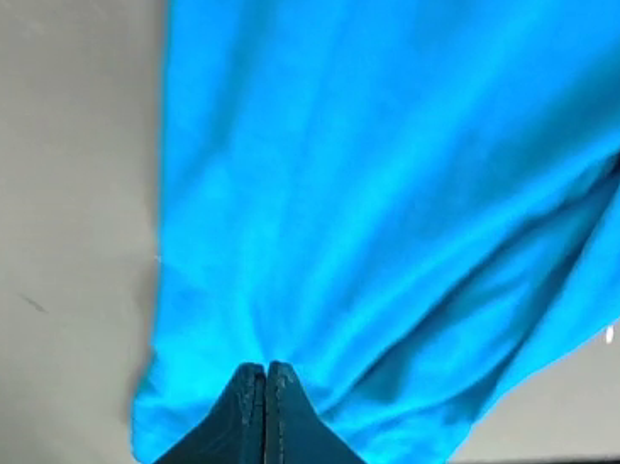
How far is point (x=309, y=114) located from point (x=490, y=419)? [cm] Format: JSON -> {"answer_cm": 19.8}
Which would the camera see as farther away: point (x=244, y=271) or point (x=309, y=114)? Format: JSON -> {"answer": "point (x=244, y=271)"}
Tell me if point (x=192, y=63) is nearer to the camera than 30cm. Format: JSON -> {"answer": true}
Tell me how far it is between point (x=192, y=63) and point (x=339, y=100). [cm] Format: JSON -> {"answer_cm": 3.7}
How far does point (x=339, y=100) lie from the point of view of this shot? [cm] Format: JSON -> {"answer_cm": 16.9}
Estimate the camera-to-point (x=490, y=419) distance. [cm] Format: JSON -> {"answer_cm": 30.7}
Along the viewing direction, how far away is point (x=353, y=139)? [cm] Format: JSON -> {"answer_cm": 17.7}
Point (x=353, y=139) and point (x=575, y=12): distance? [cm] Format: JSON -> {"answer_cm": 5.8}
